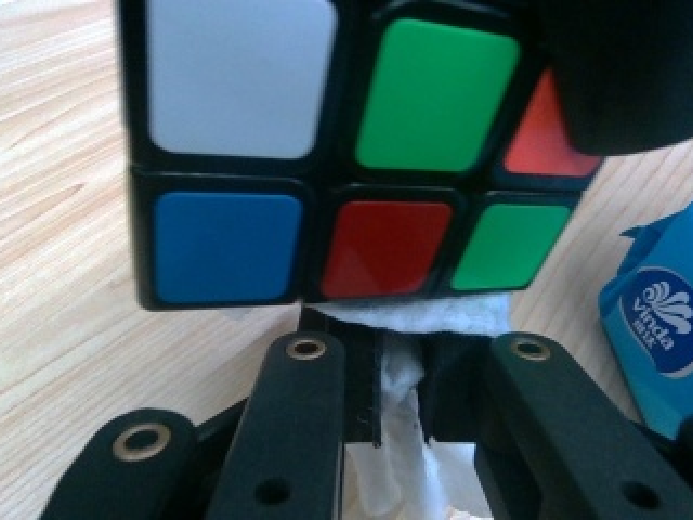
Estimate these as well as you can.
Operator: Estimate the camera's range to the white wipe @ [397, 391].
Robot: Roughly 4.0 inches
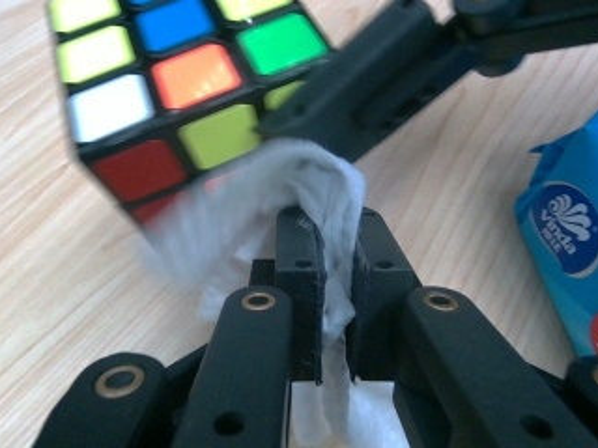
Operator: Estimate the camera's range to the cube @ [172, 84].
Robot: Roughly 3.1 inches
